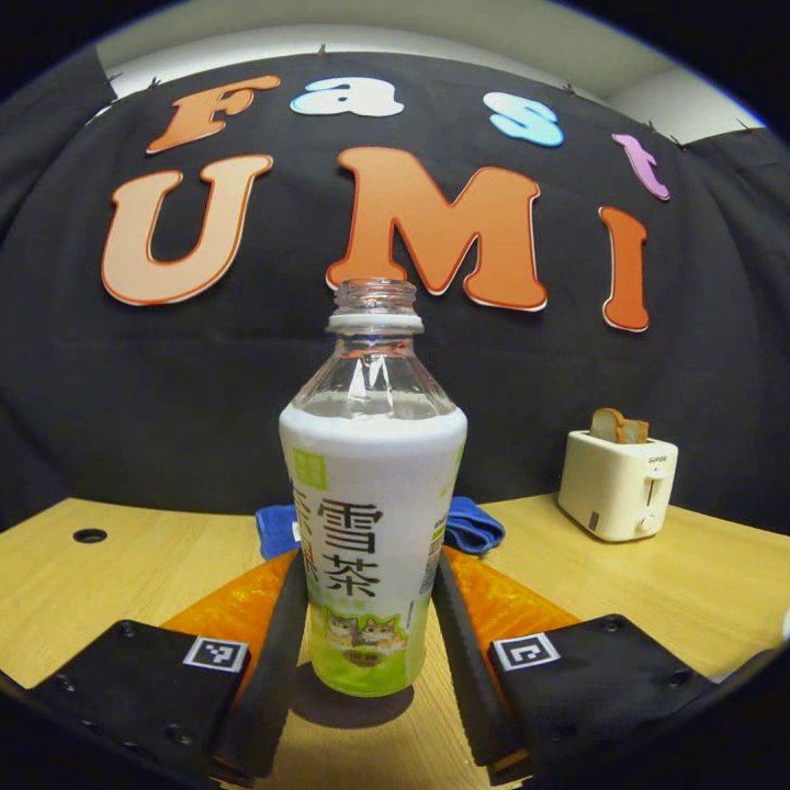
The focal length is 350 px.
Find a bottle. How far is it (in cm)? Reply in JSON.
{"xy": [373, 426], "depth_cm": 8.5}
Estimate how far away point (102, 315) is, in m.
0.35
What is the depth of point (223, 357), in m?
0.40
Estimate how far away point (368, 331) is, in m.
0.10
